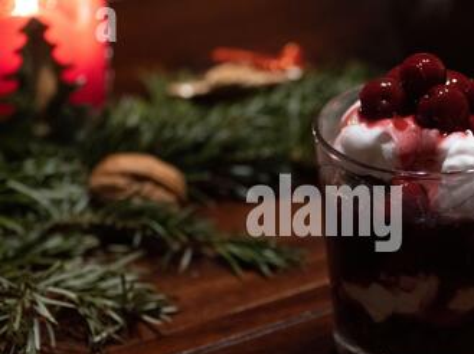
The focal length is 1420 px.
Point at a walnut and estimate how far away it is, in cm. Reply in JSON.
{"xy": [137, 179], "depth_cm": 60.7}
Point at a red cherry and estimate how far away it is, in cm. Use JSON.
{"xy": [444, 110], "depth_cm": 46.4}
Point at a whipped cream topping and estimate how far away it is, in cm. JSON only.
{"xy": [438, 157], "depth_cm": 46.7}
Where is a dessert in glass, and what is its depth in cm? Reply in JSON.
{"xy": [444, 223], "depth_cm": 46.6}
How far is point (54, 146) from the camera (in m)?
0.649
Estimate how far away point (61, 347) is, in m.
0.533
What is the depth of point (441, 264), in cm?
47.4
